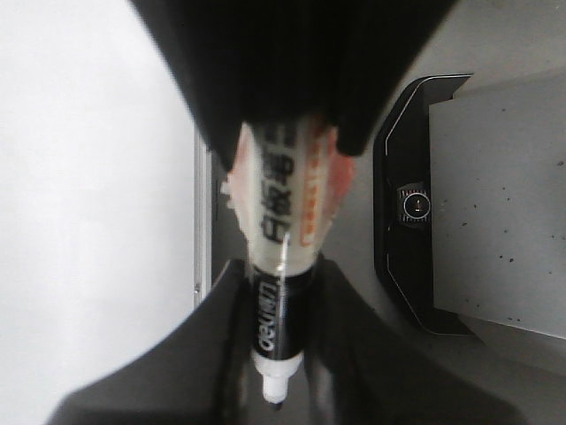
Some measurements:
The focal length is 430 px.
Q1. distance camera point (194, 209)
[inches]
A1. 14.3

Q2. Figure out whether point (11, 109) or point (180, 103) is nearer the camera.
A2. point (11, 109)

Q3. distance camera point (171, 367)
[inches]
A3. 2.7

